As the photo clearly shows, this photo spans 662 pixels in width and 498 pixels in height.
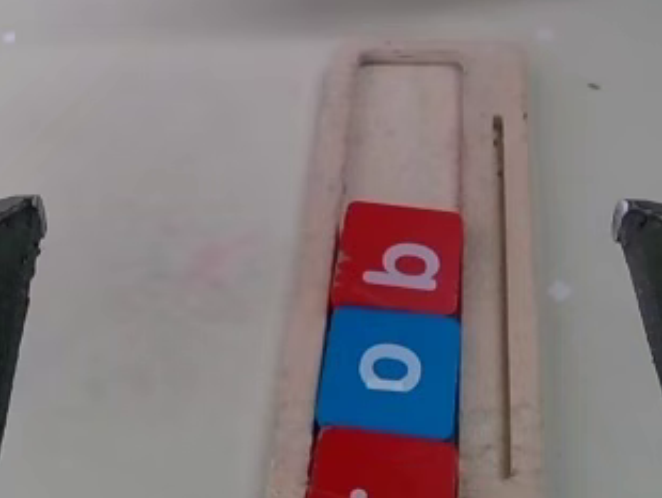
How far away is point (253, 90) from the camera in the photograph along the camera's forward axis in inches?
10.14

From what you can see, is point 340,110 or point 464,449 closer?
point 464,449

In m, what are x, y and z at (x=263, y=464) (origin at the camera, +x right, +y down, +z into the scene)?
(-0.016, 0.048, 0.192)

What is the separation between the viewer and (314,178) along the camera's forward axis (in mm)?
235

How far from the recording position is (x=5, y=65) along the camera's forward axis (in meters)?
0.270

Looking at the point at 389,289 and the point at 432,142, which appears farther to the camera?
the point at 432,142

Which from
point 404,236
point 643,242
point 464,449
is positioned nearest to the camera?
point 643,242

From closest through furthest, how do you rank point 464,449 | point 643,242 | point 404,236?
point 643,242 → point 464,449 → point 404,236

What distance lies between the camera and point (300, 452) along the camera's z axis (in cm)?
19.1

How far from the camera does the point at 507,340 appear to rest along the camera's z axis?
20.4 centimetres

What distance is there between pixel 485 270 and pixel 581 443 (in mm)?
46

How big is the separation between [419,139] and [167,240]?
0.077m

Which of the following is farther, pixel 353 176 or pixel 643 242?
pixel 353 176

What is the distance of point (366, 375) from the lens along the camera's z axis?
0.651 ft

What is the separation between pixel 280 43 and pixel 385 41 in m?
0.034

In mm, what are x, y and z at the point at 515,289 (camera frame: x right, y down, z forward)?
(45, 10, 211)

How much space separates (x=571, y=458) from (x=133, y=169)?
0.456ft

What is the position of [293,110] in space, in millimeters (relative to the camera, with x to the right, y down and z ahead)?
(-12, -42, 253)

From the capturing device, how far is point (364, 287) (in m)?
0.211

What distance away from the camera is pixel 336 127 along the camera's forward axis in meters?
0.245

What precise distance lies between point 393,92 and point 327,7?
1.83 inches

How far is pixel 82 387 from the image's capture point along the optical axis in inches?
7.96

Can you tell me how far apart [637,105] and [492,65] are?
0.141ft
